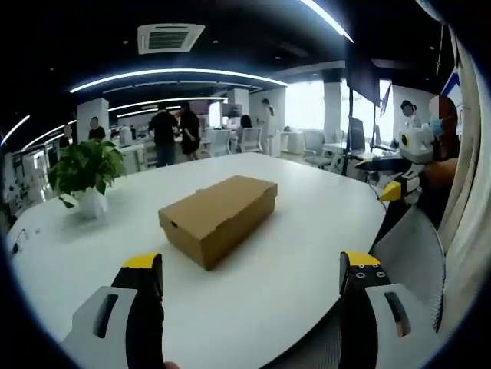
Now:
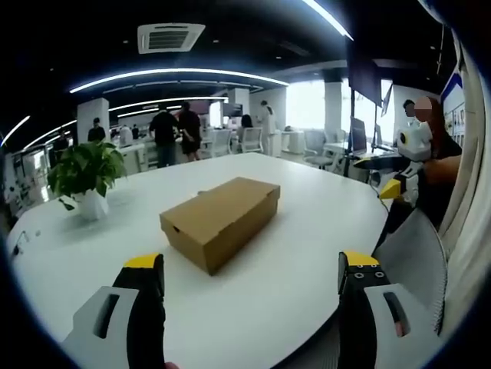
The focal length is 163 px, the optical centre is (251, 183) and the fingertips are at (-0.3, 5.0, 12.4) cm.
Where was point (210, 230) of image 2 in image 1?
[208, 225]
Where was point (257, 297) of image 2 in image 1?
[254, 293]
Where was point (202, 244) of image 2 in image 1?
[199, 239]
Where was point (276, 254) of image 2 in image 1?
[273, 250]
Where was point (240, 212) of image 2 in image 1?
[237, 208]
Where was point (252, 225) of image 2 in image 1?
[250, 221]
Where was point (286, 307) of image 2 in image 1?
[283, 302]
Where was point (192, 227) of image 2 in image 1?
[190, 222]
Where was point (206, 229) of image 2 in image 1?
[204, 224]
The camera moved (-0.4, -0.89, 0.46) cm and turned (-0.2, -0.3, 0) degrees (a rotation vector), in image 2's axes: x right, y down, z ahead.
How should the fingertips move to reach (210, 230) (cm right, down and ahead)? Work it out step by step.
Same point in image 1: (208, 225)
Lens distortion: small
Without the rotation = (208, 225) rotated by (0.2, 0.3, 0) degrees = (209, 224)
Disparity in y = 224 - 230 = -6 px, too small to triangulate
Depth ≈ 27.8 cm
Right of the camera ≈ -7.3 cm
Down from the camera ≈ 8.4 cm
From the fingertips = (right, down, depth) - fingertips = (-7.3, 8.4, 27.8) - (-0.3, 5.0, 12.4) = (-7.0, 3.4, 15.4) cm
Would the fingertips close on that exact spot? no
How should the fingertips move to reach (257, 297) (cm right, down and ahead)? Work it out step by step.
Same point in image 1: (254, 293)
Lens distortion: too large to triangulate
Depth ≈ 23.3 cm
Right of the camera ≈ 1.0 cm
Down from the camera ≈ 20.0 cm
From the fingertips = (right, down, depth) - fingertips = (1.0, 20.0, 23.3) - (-0.3, 5.0, 12.4) = (1.3, 15.0, 10.9) cm
Would the fingertips close on that exact spot? no
